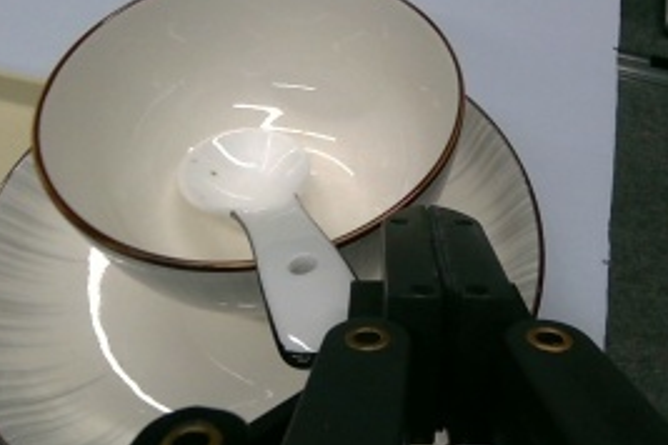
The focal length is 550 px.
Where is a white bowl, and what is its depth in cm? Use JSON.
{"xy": [288, 51], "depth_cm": 18.9}
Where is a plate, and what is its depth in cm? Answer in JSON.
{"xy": [91, 353], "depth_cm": 17.3}
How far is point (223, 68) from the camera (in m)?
0.187
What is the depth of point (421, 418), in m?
0.081
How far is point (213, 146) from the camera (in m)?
0.186
